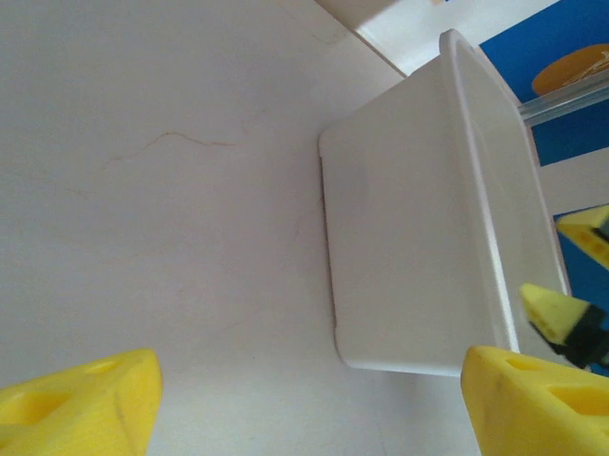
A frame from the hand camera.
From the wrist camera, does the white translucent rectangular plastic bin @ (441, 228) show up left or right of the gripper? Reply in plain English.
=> Compared with the jaws, the white translucent rectangular plastic bin @ (441, 228) is off to the right.
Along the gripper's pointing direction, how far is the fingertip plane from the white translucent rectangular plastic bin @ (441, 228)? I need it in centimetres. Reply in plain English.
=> The along-axis distance from the fingertips to the white translucent rectangular plastic bin @ (441, 228) works out to 20.9 centimetres.
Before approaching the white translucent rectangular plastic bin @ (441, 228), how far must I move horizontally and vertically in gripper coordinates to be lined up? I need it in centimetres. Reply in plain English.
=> The sideways and vertical offset from the gripper's axis to the white translucent rectangular plastic bin @ (441, 228) is 10.9 centimetres right and 6.2 centimetres down.
